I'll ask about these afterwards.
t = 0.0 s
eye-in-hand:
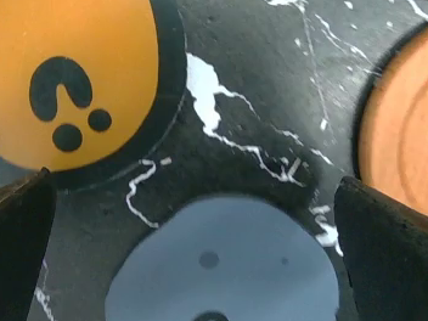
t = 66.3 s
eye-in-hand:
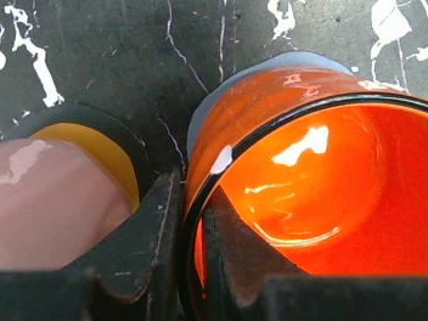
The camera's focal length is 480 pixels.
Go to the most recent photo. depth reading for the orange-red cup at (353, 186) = 18.8 cm.
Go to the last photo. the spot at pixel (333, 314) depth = 3.3 cm.
